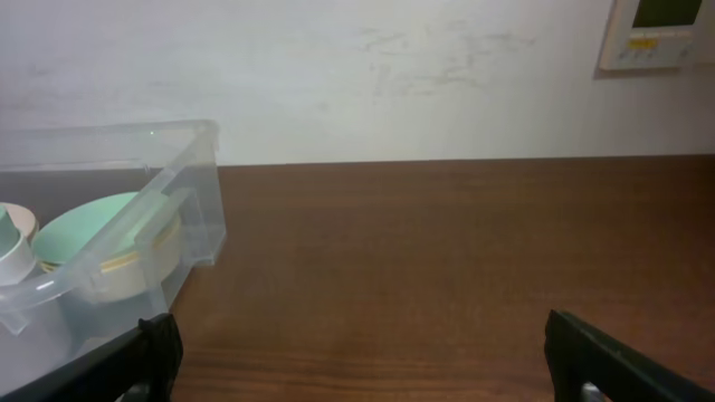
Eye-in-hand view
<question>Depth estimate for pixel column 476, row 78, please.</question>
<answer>54.7 cm</answer>
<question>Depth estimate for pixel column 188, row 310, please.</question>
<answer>33.6 cm</answer>
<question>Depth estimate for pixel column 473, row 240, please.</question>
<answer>40.8 cm</answer>
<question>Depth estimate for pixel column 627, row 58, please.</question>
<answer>51.1 cm</answer>
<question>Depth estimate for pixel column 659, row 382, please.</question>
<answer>6.0 cm</answer>
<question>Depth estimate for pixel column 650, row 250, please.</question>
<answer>37.8 cm</answer>
